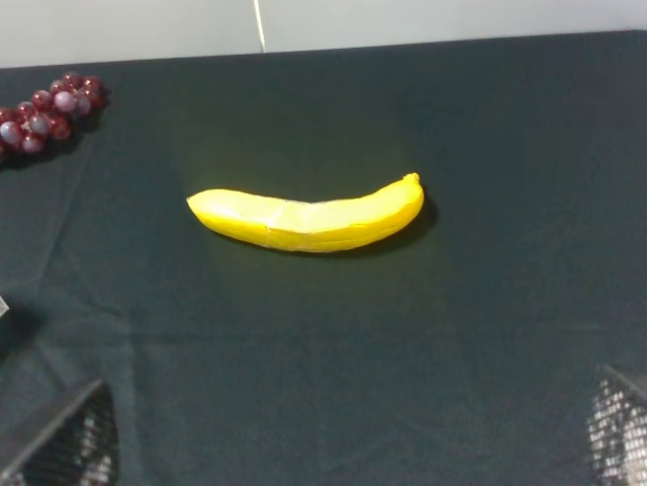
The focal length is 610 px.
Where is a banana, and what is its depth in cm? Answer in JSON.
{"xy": [338, 225], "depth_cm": 45.1}
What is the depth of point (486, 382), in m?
0.40
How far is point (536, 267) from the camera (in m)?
0.46
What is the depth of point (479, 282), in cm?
45.3
